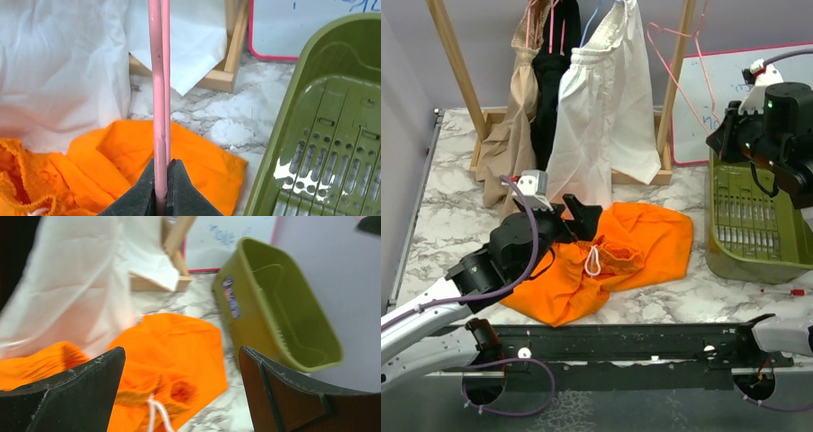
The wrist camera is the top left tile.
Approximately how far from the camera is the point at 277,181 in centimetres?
46.0

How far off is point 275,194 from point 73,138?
0.357 meters

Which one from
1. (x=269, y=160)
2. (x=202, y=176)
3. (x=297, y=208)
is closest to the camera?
(x=269, y=160)

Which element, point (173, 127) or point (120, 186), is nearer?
point (120, 186)

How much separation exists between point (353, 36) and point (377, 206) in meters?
0.240

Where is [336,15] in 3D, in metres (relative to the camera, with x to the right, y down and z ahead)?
(0.208, -0.131, 0.455)

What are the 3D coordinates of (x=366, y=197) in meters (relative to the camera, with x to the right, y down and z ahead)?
(0.248, 0.127, 0.435)

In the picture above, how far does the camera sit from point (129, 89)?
20.60 inches

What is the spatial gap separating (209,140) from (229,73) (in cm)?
11.5

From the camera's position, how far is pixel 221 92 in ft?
1.745

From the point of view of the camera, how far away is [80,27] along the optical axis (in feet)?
1.468

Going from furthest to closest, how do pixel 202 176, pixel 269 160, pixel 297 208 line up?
pixel 202 176, pixel 297 208, pixel 269 160

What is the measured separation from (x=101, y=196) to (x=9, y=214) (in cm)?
12.9

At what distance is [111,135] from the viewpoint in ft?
1.572

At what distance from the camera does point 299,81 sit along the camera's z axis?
35.4cm

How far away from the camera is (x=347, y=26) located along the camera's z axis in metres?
0.360

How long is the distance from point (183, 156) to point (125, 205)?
41.4 centimetres

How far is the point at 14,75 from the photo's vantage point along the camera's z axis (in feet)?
1.233

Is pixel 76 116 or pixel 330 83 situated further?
pixel 76 116

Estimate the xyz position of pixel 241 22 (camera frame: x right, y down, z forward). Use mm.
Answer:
(80, -134, 500)

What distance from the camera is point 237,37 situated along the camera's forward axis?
495 millimetres

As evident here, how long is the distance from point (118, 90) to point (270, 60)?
10.19 inches
